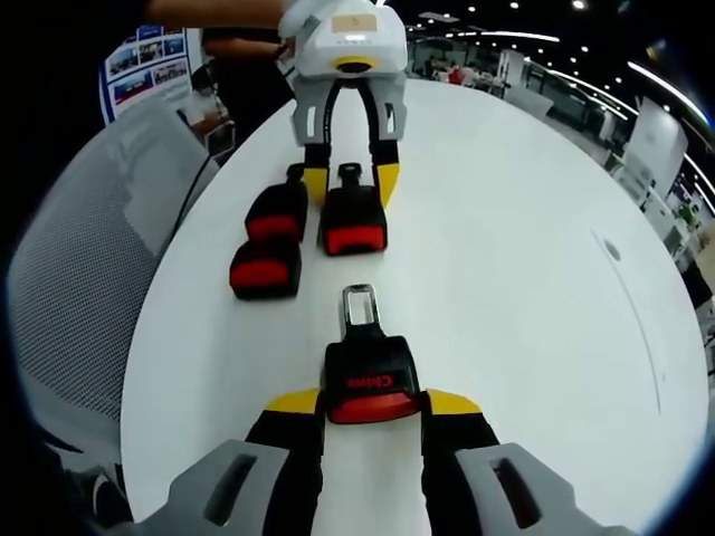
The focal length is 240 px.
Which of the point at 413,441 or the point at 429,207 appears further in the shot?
the point at 429,207

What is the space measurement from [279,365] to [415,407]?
0.295 feet

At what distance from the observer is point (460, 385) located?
0.133 metres

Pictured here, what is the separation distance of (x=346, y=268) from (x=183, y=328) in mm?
150

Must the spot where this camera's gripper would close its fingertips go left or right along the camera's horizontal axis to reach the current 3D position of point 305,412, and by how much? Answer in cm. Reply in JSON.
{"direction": "left", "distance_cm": 2.7}

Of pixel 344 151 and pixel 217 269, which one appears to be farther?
pixel 344 151

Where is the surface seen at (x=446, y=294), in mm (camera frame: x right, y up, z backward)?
(62, -14, -174)

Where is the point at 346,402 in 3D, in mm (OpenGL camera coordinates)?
(-9, -60, -101)

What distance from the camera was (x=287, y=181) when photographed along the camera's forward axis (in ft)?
0.858

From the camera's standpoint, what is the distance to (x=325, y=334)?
155mm

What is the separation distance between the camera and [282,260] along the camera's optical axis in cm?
15.4

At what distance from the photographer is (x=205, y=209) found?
246 millimetres

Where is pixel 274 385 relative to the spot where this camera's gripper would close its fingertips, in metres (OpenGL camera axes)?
(-0.062, -0.008, -0.007)

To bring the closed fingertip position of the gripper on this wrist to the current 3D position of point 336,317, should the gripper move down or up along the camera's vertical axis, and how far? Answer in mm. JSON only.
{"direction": "up", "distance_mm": 33}

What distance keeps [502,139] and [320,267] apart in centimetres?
52.8

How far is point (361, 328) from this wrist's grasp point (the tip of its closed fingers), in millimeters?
34

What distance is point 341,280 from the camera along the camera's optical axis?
7.13 inches

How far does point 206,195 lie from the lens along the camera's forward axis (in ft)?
0.873

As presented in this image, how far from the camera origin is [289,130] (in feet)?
1.305

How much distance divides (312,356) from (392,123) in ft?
0.666

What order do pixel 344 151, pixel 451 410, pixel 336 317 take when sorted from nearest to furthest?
pixel 451 410
pixel 336 317
pixel 344 151

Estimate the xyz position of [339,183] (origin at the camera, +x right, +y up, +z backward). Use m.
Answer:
(-0.030, 0.109, -0.261)

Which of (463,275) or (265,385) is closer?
(265,385)

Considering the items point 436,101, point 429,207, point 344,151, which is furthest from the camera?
point 436,101

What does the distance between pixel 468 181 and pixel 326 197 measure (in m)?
0.194

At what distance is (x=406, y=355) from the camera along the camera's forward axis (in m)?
0.117

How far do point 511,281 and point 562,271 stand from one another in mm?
84
